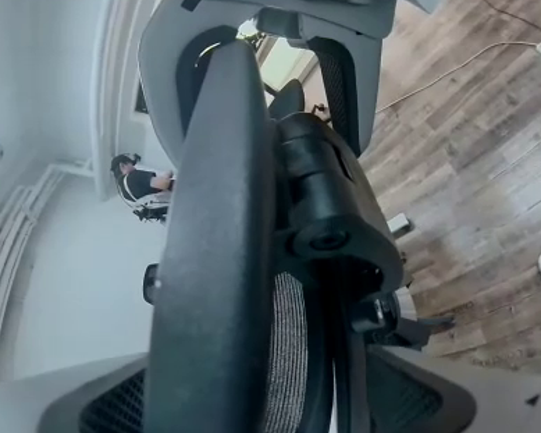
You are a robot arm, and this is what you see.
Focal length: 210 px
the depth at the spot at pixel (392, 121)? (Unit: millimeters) 1194 mm
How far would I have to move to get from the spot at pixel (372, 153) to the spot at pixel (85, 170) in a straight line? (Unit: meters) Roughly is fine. 3.30 m
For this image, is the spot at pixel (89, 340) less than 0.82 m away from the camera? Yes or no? no
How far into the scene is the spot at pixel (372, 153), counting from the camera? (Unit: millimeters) 1294 mm
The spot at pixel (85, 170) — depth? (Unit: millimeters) 2294 mm
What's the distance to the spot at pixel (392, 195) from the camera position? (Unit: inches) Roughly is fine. 44 in
